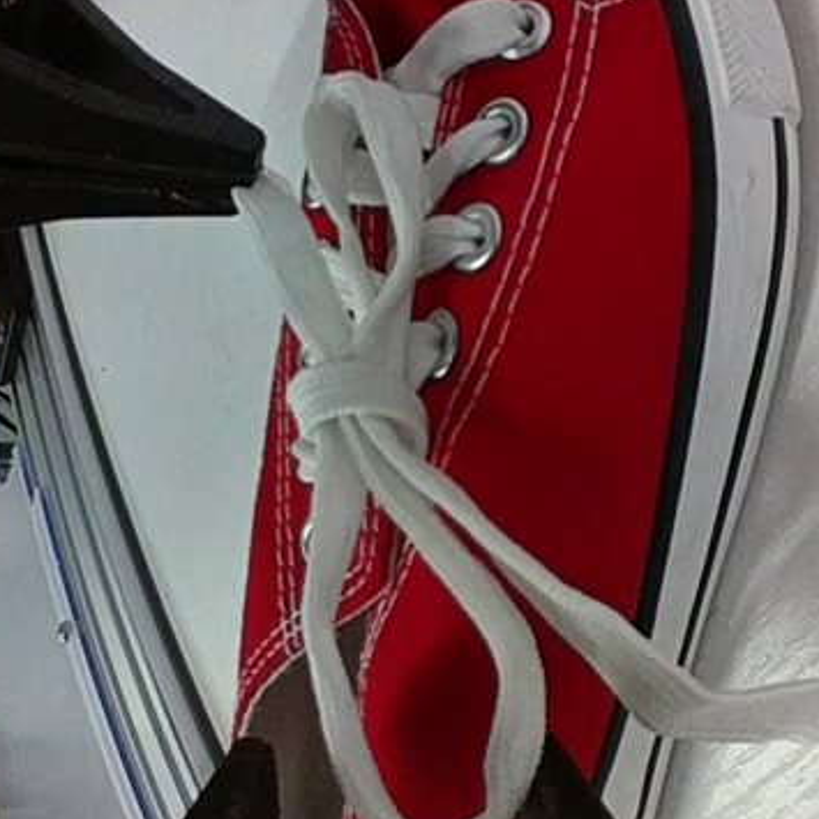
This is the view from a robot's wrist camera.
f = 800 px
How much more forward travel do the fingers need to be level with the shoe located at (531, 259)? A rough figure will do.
The shoe located at (531, 259): 0.04 m.
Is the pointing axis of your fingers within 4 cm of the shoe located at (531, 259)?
nope
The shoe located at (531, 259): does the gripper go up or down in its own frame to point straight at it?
It's up.
